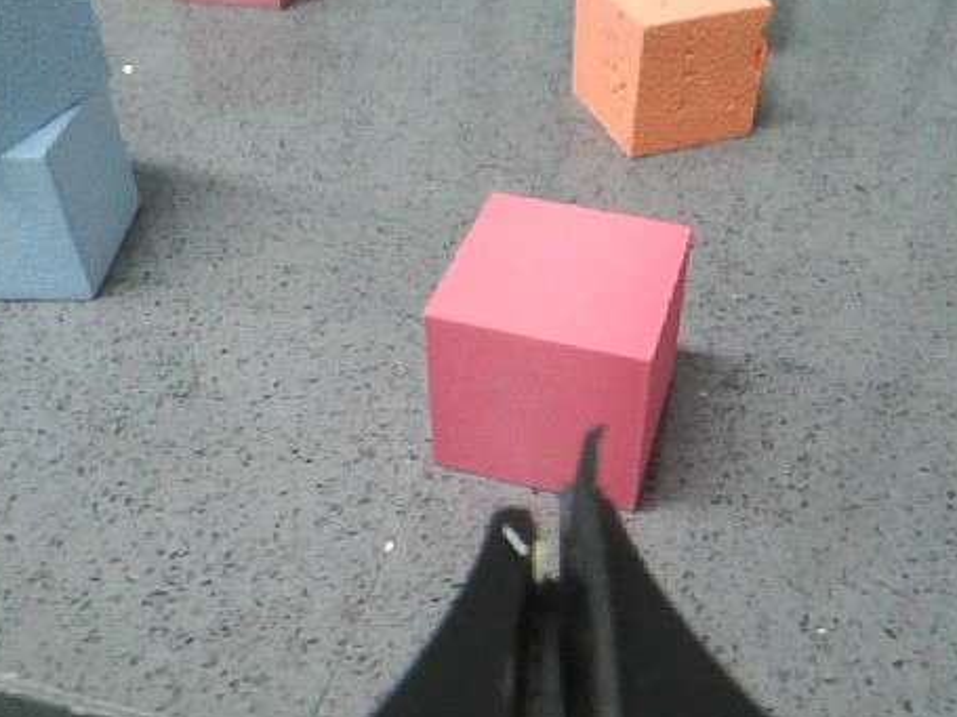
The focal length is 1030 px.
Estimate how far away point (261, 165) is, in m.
0.434
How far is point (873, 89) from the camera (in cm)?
49.1
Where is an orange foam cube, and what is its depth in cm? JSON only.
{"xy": [672, 26], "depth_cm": 40.8}
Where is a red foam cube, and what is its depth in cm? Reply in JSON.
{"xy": [554, 310], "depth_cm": 27.2}
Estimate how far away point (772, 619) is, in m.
0.270
